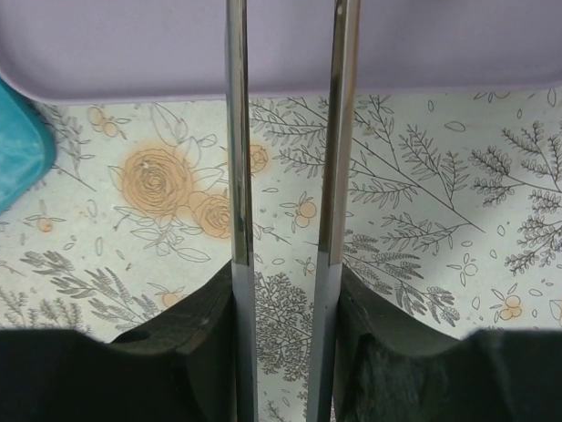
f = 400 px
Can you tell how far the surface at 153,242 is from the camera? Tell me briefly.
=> Around 24.1 centimeters.
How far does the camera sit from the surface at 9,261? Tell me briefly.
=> Roughly 25.0 centimeters from the viewpoint.
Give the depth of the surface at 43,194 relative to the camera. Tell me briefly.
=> Approximately 23.4 centimeters.
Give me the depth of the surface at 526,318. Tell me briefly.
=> Roughly 24.5 centimeters from the viewpoint.
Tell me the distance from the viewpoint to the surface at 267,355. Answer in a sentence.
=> I'd estimate 26.3 centimeters.
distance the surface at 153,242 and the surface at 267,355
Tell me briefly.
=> Somewhere around 10.6 centimeters.
